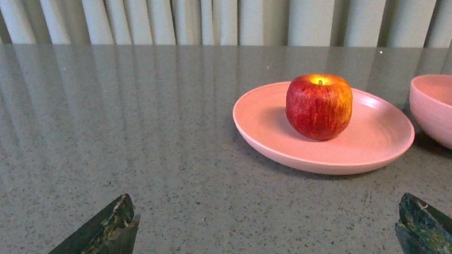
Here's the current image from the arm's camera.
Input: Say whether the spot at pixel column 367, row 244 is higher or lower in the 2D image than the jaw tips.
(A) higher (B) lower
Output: (B) lower
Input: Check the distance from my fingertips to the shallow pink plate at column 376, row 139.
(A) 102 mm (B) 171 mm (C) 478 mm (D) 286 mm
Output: (D) 286 mm
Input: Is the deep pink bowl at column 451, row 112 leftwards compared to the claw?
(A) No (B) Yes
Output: (A) No
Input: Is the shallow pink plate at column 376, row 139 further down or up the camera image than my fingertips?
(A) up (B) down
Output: (A) up
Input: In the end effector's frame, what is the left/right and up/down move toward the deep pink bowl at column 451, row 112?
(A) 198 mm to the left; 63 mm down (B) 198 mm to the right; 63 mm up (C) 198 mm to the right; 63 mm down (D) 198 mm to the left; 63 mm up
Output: (C) 198 mm to the right; 63 mm down
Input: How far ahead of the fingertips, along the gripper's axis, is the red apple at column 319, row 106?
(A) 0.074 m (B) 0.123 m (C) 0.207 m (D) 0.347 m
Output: (C) 0.207 m
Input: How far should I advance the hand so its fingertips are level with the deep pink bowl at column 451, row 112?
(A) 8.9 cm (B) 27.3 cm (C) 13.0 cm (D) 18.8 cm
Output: (D) 18.8 cm
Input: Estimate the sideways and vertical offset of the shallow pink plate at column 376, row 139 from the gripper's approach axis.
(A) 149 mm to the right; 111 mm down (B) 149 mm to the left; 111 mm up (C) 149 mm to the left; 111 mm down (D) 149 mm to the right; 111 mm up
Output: (A) 149 mm to the right; 111 mm down
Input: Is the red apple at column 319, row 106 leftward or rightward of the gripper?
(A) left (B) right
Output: (B) right
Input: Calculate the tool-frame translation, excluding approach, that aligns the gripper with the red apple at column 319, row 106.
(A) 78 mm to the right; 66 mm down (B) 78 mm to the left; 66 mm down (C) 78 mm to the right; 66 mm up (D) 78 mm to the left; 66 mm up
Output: (A) 78 mm to the right; 66 mm down
